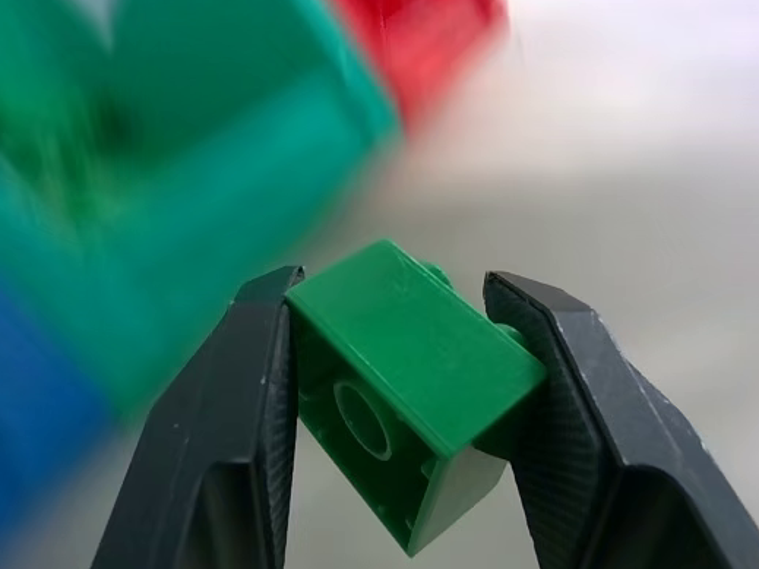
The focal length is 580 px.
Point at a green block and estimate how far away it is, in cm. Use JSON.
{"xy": [407, 373], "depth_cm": 7.4}
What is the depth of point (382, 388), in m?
0.073
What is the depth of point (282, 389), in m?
0.075
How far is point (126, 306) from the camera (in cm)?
11.2
